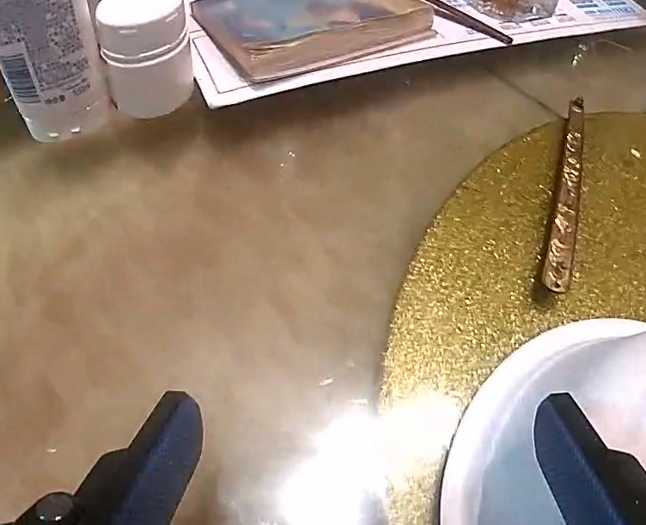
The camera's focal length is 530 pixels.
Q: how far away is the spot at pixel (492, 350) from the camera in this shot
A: 6.8 in
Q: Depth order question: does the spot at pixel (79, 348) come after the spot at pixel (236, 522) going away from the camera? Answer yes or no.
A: yes
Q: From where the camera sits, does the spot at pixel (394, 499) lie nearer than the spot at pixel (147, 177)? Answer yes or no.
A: yes
